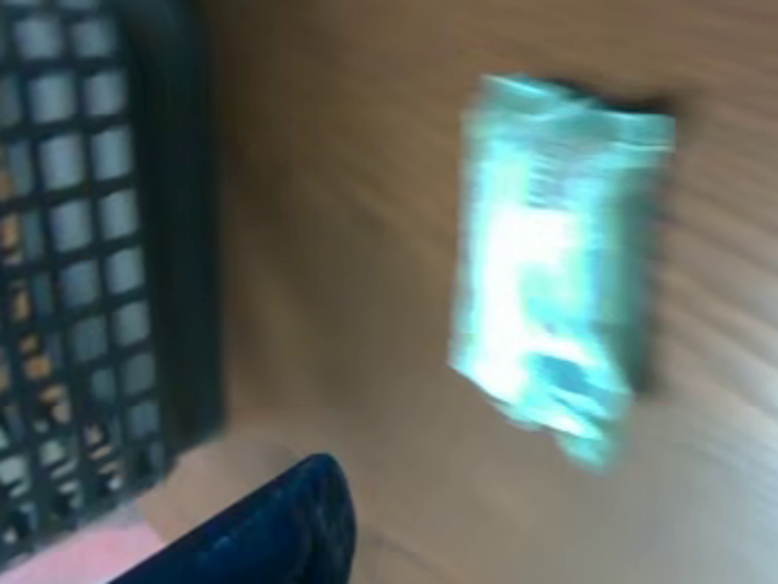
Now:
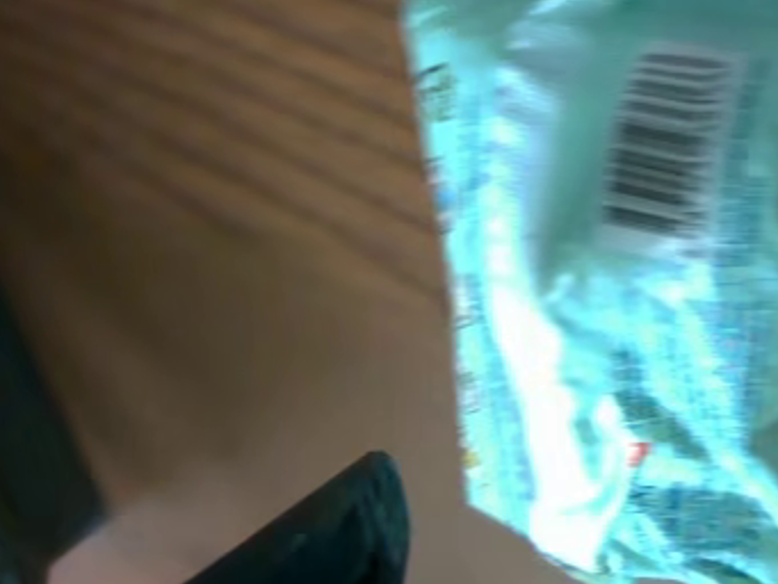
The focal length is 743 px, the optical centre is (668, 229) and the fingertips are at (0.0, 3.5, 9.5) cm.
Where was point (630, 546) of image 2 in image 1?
[532, 390]
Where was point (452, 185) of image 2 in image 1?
[479, 191]
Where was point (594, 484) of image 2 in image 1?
[516, 350]
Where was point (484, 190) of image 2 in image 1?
[490, 193]
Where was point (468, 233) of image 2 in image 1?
[476, 213]
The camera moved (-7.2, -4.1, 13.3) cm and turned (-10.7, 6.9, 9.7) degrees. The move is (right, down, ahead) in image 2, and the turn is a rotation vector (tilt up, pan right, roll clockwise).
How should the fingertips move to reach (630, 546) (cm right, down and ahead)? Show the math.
Match in image 1: (532, 390)
Lens distortion: small
Corrected for the turn = (532, 390) rotated by (10.7, -6.9, -9.7) degrees = (460, 280)
Shift in y = 280 - 546 = -266 px
Pixels from centre = 280 - 229 = 51 px
Depth = (focal length * move down - pixels from centre * move ahead) / shift = (743 * (-4.1) - 51 * 13.3) / (-266) = (-3046.3 - 678.3) / (-266) = -3724.6 / (-266) = 14.0 cm
Right of the camera = (x - centre x) * depth / focal length = (630 - 668) * 14.0 / 743 = -0.7 cm
Down from the camera = (y - centre y) * depth / focal length = (546 - 229) * 14.0 / 743 = 6.0 cm
From the fingertips = (right, down, depth) - fingertips = (-0.7, 6.0, 14.0) - (0.0, 3.5, 9.5) = (-0.7, 2.5, 4.5) cm
Between the fingers? no
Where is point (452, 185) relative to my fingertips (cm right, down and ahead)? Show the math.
Match in image 1: (479, 191)
Lens distortion: small
Corrected for the turn = (479, 191) rotated by (10.7, -6.9, -9.7) degrees = (358, 88)
Shift in y = 88 - 185 = -97 px
Pixels from centre = 88 - 229 = -141 px
Depth = (focal length * move down - pixels from centre * move ahead) / shift = (743 * (-4.1) - (-141) * 13.3) / (-97) = (-3046.3 - (-1875.3)) / (-97) = -1171 / (-97) = 12.1 cm
Right of the camera = (x - centre x) * depth / focal length = (452 - 668) * 12.1 / 743 = -3.5 cm
Down from the camera = (y - centre y) * depth / focal length = (185 - 229) * 12.1 / 743 = -0.7 cm
From the fingertips = (right, down, depth) - fingertips = (-3.5, -0.7, 12.1) - (0.0, 3.5, 9.5) = (-3.5, -4.2, 2.6) cm
Between the fingers? no
